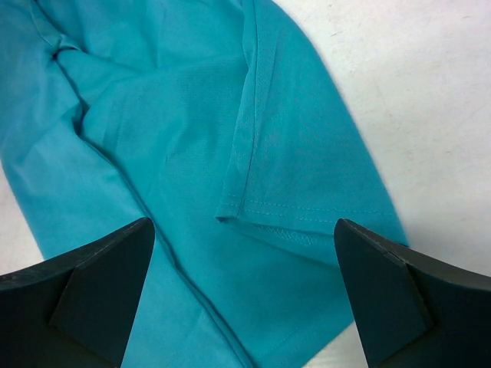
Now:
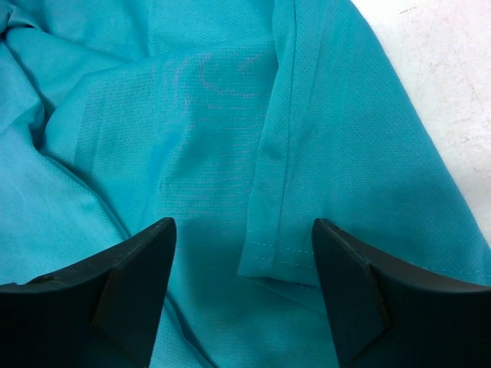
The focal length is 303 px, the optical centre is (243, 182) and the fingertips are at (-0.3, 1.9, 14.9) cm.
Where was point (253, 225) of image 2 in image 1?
[228, 184]
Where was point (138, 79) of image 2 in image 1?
[149, 84]
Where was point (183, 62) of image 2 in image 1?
[180, 72]
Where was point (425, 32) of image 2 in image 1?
[347, 49]
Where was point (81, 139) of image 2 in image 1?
[108, 128]
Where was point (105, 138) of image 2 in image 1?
[125, 127]
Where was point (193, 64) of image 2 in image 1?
[187, 73]
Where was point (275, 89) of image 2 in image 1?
[245, 89]
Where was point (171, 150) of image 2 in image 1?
[172, 135]
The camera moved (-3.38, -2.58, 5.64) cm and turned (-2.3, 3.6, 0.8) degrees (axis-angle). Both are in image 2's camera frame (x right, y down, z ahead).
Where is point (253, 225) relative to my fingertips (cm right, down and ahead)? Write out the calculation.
Same point in image 1: (228, 184)
Lens distortion: small
With the camera's turn undone = (228, 184) rotated by (2.3, -3.6, -0.8) degrees = (209, 172)
Parallax in y = 172 − 225 = -53 px
Pixels from centre = 172 − 182 = -10 px
Depth = (focal length × move down − pixels from centre × move ahead) / parallax = (303 × (-2.58) − (-10) × 5.64) / (-53) = (-781.74 − (-56.4)) / (-53) = -725.34 / (-53) = 13.7 cm
Right of the camera = (x − centre x) × depth / focal length = (253 − 243) × 13.7 / 303 = 0.5 cm
Down from the camera = (y − centre y) × depth / focal length = (225 − 182) × 13.7 / 303 = 1.9 cm
Offset = (right, down, depth) − fingertips = (0.5, 1.9, 13.7) − (-0.3, 1.9, 14.9) = (0.8, 0.0, -1.2) cm
Between the fingers? yes
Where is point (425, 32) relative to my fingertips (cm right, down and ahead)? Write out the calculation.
Same point in image 1: (347, 49)
Lens distortion: small
With the camera's turn undone = (347, 49) rotated by (2.3, -3.6, -0.8) degrees = (326, 36)
Parallax in x = 326 − 425 = -99 px
Pixels from centre = 326 − 243 = 83 px
Depth = (focal length × move right − pixels from centre × move ahead) / parallax = (303 × (-3.38) − 83 × 5.64) / (-99) = (-1024.14 − 468.12) / (-99) = -1492.26 / (-99) = 15.1 cm
Right of the camera ≈ 9.2 cm
Down from the camera ≈ -7.6 cm
Offset = (right, down, depth) − fingertips = (9.2, -7.6, 15.1) − (-0.3, 1.9, 14.9) = (9.5, -9.5, 0.2) cm
Between the fingers? no
